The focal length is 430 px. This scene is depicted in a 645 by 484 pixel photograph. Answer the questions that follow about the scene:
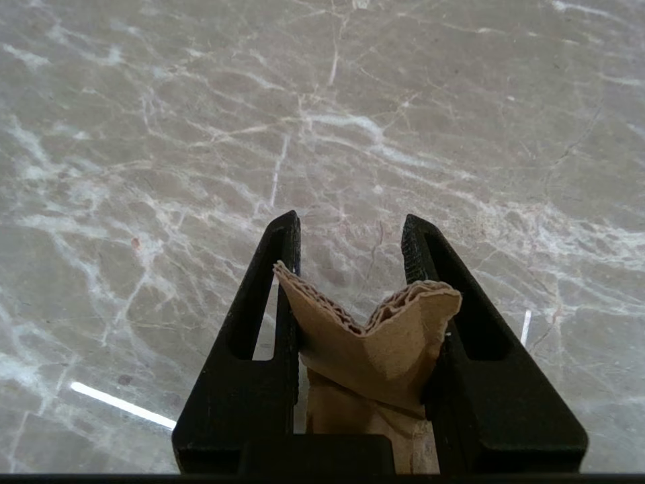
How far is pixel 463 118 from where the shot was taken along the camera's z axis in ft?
0.590

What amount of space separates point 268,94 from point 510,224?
109 mm

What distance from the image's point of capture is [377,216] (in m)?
0.160

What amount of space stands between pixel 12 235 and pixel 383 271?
5.25 inches

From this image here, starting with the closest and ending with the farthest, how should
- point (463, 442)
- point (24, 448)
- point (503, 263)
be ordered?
point (463, 442)
point (24, 448)
point (503, 263)

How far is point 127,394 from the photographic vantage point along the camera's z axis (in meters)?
0.133

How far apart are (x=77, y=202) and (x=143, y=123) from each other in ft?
0.135

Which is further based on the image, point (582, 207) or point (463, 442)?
point (582, 207)

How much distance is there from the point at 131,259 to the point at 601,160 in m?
0.184

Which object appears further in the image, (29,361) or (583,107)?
(583,107)

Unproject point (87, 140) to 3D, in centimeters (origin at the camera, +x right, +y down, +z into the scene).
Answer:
(-9.4, -4.1, 17.0)

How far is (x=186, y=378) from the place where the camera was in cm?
13.6

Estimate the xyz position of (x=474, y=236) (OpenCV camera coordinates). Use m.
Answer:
(0.055, -0.002, 0.159)

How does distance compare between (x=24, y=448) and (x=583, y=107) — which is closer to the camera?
(x=24, y=448)

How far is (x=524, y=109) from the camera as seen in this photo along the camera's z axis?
18.3 centimetres

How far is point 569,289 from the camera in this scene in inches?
5.99

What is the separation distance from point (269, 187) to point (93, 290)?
2.80 inches

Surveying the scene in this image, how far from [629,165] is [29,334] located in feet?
0.753

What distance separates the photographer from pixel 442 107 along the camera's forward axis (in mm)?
181

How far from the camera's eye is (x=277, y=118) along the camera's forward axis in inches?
6.95

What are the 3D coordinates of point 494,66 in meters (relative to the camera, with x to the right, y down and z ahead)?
(0.076, -0.077, 0.192)

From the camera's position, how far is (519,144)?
0.176 metres

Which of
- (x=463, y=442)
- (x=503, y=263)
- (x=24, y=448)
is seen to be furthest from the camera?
(x=503, y=263)
